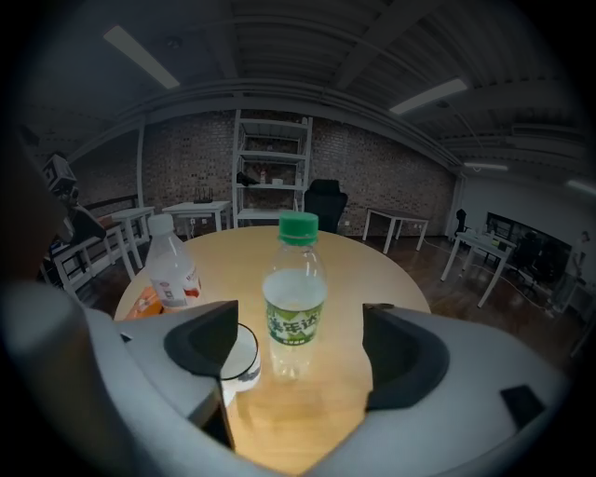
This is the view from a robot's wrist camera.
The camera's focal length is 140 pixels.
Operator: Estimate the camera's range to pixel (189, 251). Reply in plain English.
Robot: Somewhere near 1.7 feet.
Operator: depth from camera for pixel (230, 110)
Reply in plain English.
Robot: Roughly 6.0 feet from the viewpoint.
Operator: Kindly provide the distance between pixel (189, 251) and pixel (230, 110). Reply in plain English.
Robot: They're about 8.8 feet apart.
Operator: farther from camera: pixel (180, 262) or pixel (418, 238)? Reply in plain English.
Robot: Pixel (418, 238), it's more distant.
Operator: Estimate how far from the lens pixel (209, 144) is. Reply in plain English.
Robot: Its depth is about 6.5 feet.
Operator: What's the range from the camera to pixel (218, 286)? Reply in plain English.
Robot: 1.1 feet from the camera.
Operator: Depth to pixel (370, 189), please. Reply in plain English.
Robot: Pixel (370, 189) sits about 9.1 feet away.
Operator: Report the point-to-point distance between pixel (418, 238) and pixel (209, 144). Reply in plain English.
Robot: Roughly 18.2 feet in a straight line.
